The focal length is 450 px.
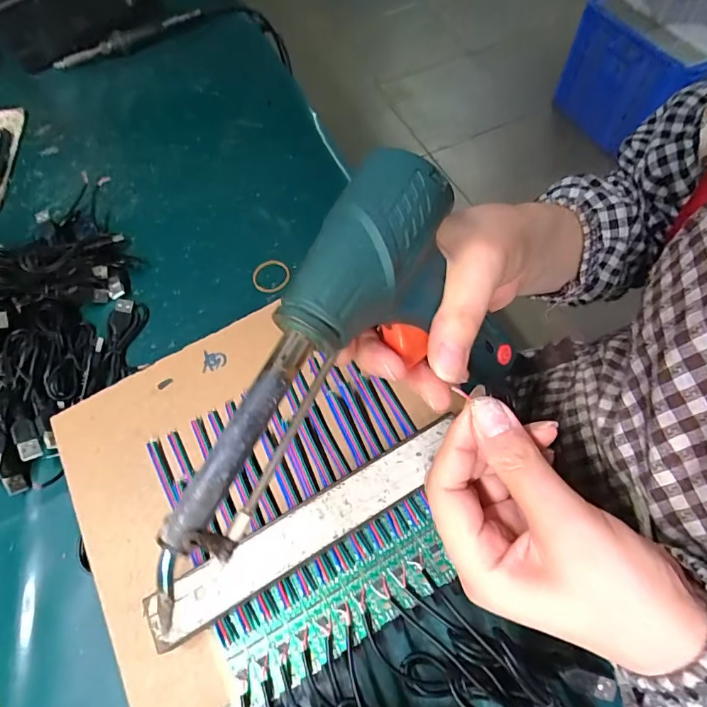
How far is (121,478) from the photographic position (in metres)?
0.28

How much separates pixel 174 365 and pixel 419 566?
0.21m

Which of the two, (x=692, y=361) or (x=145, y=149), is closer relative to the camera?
(x=692, y=361)

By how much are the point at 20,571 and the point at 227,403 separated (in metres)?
0.17

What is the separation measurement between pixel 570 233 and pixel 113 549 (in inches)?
13.72

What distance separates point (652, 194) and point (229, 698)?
0.41 m

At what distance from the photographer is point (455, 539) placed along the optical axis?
188 millimetres

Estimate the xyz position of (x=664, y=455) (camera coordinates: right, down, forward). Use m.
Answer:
(0.169, 0.055, 0.242)

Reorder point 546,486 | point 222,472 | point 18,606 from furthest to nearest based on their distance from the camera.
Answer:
1. point 18,606
2. point 546,486
3. point 222,472

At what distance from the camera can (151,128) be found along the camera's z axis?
1.636 ft

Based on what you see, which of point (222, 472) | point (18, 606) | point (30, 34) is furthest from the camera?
point (30, 34)

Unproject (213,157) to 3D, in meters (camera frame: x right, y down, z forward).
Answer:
(-0.143, -0.200, 0.455)

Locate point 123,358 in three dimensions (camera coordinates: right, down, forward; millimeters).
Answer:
(-184, 4, 358)

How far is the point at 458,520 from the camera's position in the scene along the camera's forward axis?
0.19 meters

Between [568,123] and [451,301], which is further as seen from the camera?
[568,123]

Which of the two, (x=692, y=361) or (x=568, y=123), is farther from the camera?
(x=568, y=123)

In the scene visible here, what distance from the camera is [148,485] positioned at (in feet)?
0.93

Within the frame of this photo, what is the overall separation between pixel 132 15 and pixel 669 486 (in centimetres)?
75.5

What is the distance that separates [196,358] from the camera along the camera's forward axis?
320 millimetres

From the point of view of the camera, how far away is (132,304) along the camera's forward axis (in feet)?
1.25

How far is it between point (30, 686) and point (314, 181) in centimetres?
44.1

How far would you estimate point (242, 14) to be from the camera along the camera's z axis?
57.1 cm

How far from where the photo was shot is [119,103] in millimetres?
523
